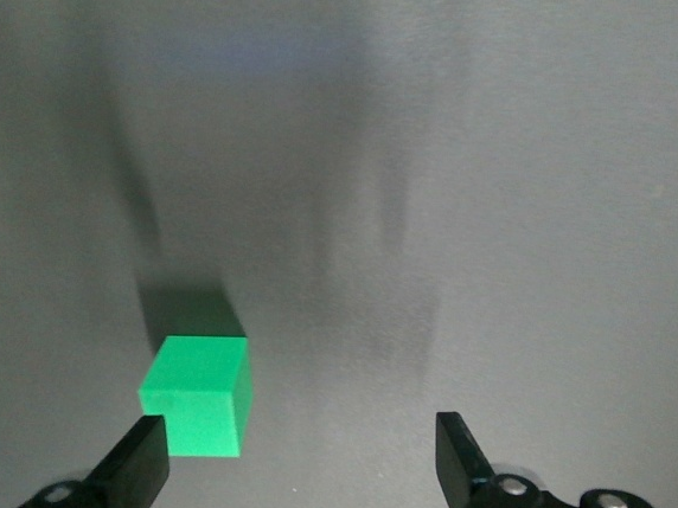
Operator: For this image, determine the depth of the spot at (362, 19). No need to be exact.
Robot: 14 centimetres
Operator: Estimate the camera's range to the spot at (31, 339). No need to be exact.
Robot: 20 centimetres
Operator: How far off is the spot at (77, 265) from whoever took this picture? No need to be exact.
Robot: 18 centimetres
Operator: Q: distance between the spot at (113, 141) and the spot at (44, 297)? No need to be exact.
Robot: 8 centimetres
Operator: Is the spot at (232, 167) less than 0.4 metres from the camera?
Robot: yes
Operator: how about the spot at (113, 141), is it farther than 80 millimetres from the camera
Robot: yes
